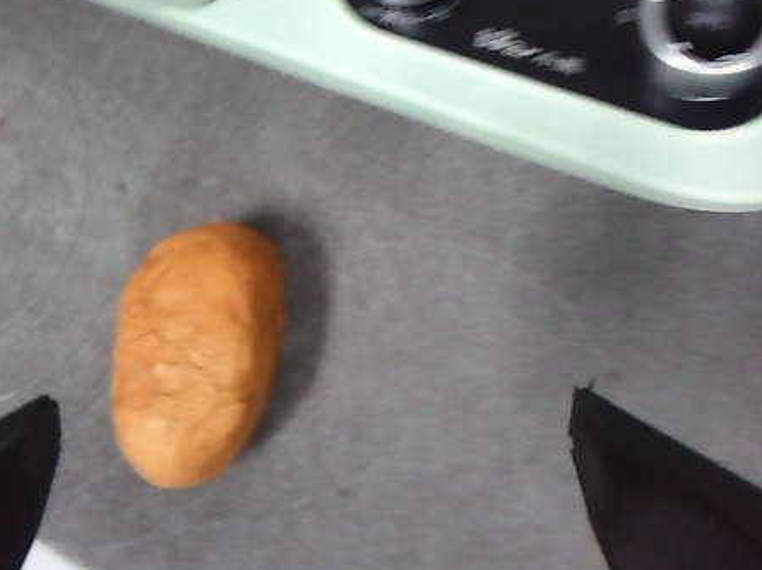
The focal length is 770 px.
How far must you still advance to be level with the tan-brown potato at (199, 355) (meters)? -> 0.116 m
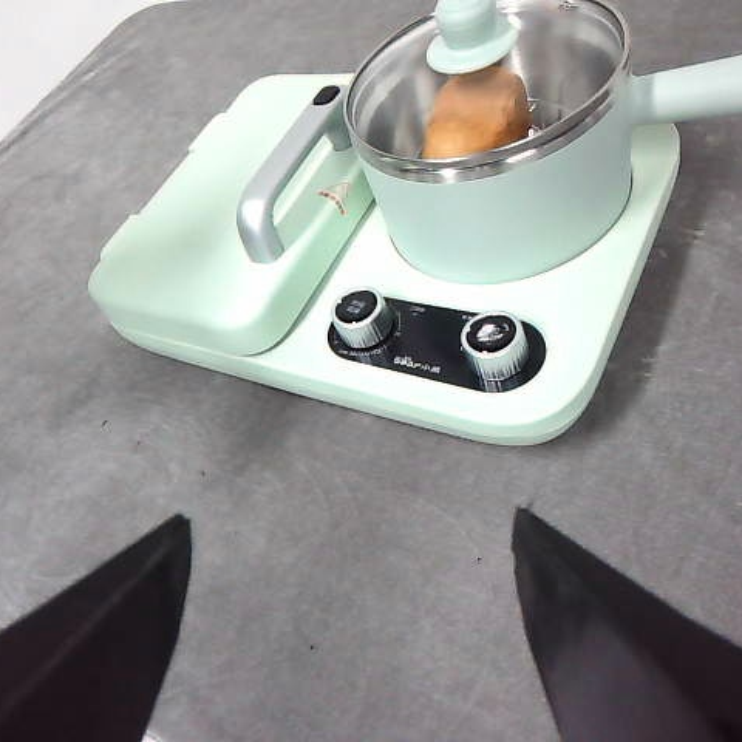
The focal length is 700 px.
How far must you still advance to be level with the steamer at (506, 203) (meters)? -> 0.268 m
